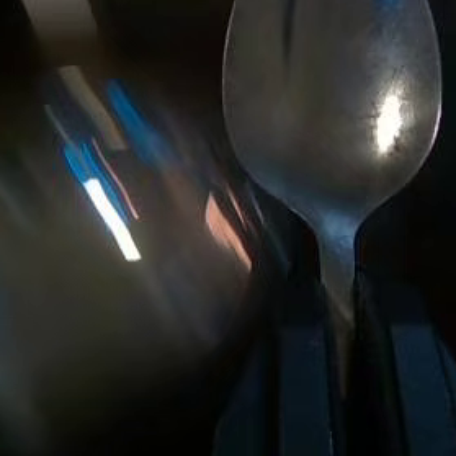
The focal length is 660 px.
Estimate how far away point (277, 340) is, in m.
0.08
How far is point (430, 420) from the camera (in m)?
0.07
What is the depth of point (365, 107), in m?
0.12
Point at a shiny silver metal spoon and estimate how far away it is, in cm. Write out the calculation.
Pixel: (332, 49)
Edges: (229, 132), (435, 132)
Apparent size = 435 - 229 = 206 px
Physical size ≈ 3.8 cm
Distance from the camera = focal length × physical size / apparent size = 660 × 3.8 / 206 = 12.2 cm
